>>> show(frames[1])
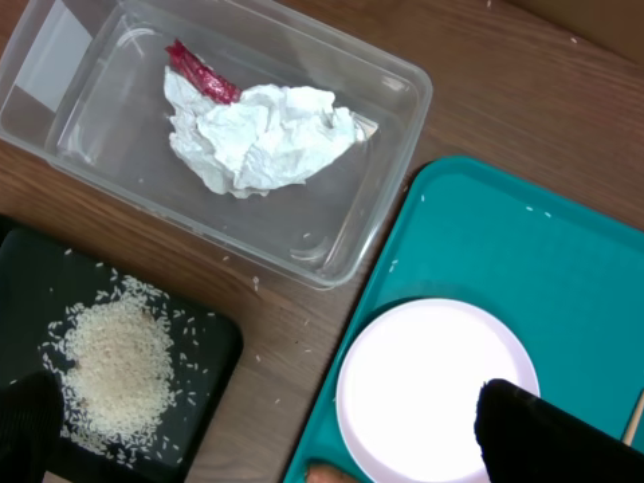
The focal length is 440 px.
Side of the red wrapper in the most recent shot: left.
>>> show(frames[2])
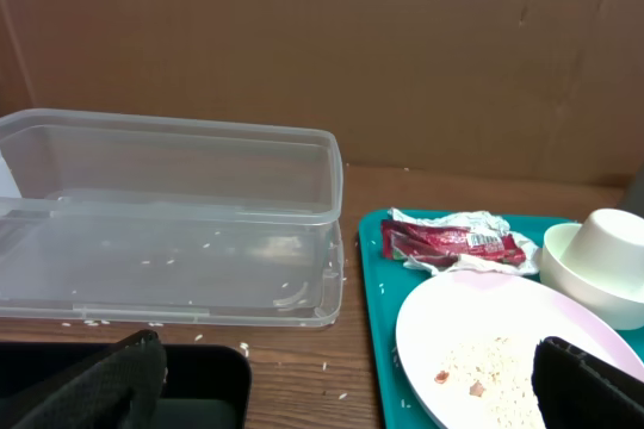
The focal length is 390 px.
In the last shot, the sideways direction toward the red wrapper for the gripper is right.
